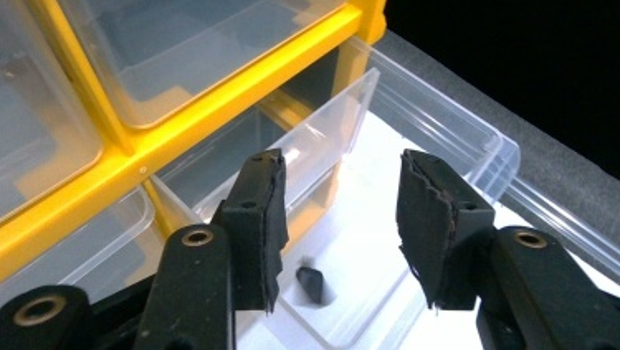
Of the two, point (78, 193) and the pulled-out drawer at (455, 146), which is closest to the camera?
point (78, 193)
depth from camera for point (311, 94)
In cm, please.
23.2 centimetres
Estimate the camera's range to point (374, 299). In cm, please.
30.8 centimetres
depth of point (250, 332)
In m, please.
0.285 metres
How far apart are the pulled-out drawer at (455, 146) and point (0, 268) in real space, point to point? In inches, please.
7.0 inches
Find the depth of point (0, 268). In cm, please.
9.9 centimetres
